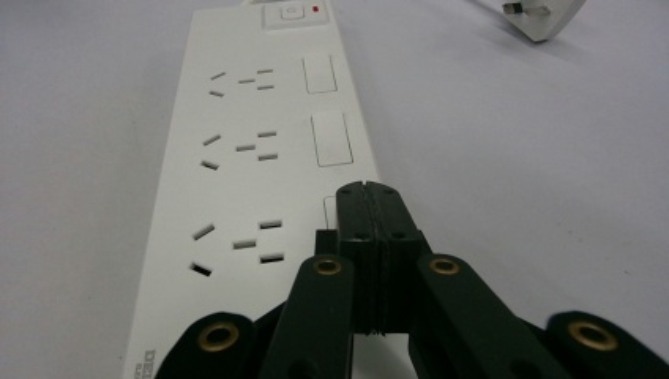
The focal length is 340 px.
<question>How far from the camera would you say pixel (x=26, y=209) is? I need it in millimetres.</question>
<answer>155 mm</answer>
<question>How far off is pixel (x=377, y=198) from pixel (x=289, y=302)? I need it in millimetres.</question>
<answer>42 mm</answer>
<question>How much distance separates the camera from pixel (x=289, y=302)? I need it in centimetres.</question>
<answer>6.1 cm</answer>
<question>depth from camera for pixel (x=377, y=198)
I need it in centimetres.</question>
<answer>9.3 cm</answer>
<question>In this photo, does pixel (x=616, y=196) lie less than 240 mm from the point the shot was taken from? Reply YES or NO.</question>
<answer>YES</answer>
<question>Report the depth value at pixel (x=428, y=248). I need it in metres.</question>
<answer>0.080 m</answer>
